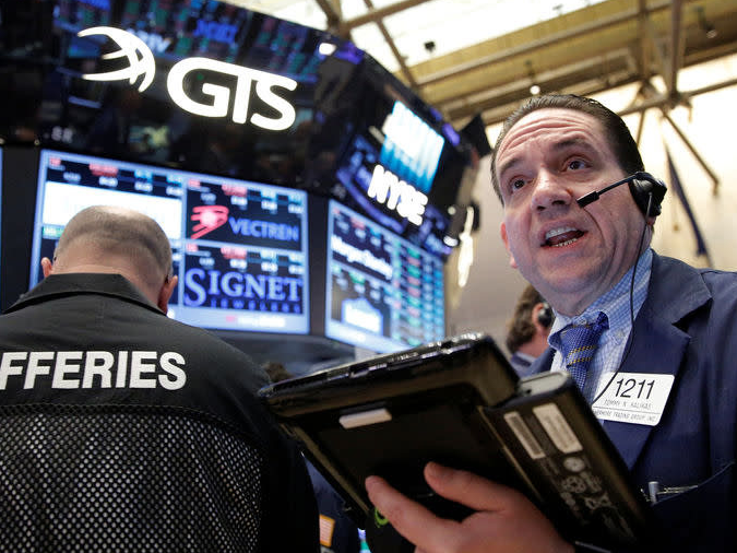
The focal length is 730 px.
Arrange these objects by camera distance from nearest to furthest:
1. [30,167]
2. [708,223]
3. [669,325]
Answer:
[669,325] < [30,167] < [708,223]

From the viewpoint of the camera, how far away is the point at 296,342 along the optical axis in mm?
3442

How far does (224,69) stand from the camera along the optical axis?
3.49 metres

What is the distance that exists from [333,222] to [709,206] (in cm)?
473

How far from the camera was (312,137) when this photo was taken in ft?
12.1

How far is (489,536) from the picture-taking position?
0.83 meters

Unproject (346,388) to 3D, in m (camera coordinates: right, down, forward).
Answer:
(-0.02, 0.13, 0.82)

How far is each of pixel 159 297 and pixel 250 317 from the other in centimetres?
152

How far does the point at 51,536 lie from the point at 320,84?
2.86 m

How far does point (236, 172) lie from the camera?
354 centimetres

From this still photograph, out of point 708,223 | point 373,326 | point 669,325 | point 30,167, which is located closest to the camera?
point 669,325

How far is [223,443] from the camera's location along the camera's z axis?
4.69 feet

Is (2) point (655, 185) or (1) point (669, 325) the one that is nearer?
(1) point (669, 325)

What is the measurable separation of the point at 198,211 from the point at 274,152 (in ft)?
1.61

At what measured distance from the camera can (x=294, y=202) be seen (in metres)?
3.65

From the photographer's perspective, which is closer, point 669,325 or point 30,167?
point 669,325

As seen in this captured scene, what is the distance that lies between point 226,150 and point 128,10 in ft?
2.47

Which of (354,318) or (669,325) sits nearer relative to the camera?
(669,325)

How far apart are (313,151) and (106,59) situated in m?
1.06

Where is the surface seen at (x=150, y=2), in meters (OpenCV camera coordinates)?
(-0.99, -1.25, 3.30)

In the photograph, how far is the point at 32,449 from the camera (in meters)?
1.27

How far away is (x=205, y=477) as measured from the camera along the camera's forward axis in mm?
1377

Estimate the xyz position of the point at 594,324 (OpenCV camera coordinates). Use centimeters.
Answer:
(42, 9, 137)
